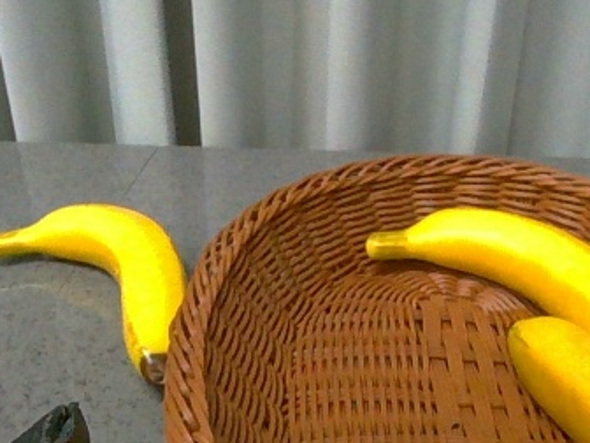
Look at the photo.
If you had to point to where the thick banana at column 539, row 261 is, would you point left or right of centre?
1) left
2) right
2
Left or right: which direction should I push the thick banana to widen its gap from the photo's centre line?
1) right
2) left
1
